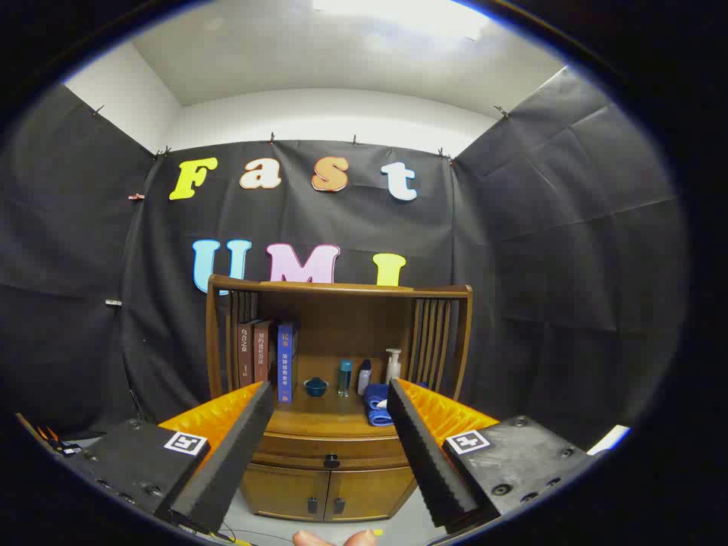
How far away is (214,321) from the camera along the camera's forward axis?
0.442 metres

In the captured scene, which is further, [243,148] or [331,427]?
[243,148]

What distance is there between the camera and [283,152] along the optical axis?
122.9 centimetres

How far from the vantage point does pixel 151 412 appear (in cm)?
78.9

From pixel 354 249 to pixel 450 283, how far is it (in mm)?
508

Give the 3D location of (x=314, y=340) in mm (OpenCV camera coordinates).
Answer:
(-164, 264, 800)

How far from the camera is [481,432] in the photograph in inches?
2.57

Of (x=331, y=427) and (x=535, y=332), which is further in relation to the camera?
(x=535, y=332)

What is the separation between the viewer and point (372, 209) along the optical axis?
1.216 m

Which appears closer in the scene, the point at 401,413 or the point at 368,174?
the point at 401,413

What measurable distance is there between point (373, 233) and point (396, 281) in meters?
0.287

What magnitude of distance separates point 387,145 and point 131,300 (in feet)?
5.982

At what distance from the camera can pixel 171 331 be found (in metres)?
0.957

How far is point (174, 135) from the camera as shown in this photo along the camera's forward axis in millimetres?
1198

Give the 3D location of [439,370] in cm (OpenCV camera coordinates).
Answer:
(20.9, 29.2, 59.5)

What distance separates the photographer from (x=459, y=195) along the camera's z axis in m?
1.283

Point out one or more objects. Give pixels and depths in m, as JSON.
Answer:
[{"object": "small dark knob", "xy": [331, 460], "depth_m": 0.396}, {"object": "white pump bottle", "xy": [393, 365], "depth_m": 0.726}, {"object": "folded blue cloth", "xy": [381, 418], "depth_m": 0.496}, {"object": "small blue bowl", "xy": [315, 387], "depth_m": 0.664}]

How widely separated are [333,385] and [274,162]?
1.304 m
